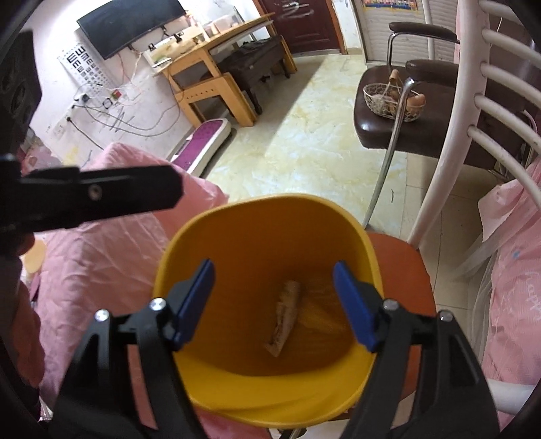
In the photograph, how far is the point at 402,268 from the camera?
300mm

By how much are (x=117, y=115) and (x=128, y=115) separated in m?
0.102

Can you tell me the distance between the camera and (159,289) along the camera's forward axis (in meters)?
0.196

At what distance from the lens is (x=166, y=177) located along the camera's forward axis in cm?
7.6

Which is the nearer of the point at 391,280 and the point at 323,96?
the point at 391,280

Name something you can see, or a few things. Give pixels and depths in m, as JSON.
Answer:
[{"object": "orange chair seat", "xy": [406, 270], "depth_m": 0.297}, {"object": "wooden desk", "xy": [214, 69], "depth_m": 1.118}]

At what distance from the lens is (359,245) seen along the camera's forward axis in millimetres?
160

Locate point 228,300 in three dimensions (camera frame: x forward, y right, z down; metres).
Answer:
(0.291, -0.069, 0.133)

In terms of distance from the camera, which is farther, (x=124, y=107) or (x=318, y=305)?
(x=124, y=107)

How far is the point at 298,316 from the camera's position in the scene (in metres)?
0.292

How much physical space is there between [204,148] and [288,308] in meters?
1.301

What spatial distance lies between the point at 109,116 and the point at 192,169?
2.728 ft

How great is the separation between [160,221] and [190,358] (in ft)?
0.673

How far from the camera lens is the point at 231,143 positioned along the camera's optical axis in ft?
4.767

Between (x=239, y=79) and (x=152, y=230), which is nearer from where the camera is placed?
(x=152, y=230)

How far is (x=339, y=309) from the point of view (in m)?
0.271

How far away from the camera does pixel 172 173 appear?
7.8 centimetres

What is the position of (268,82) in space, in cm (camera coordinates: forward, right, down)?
(181.3, -6.0, -131.9)
